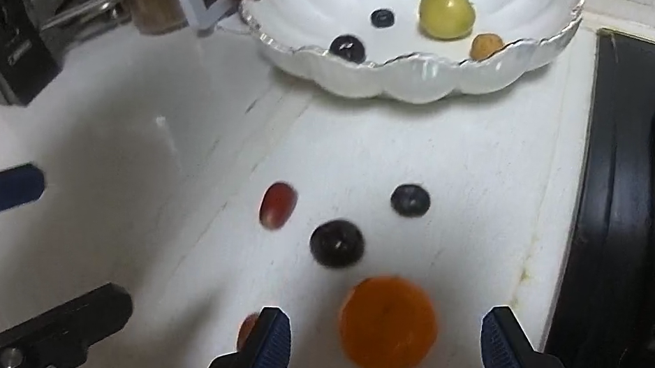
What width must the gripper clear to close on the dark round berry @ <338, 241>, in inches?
1.2 inches.

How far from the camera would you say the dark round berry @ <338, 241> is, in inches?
8.6 inches.

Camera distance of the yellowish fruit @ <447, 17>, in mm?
327 millimetres.

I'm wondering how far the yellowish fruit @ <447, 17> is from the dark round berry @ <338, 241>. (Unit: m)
0.215 metres.

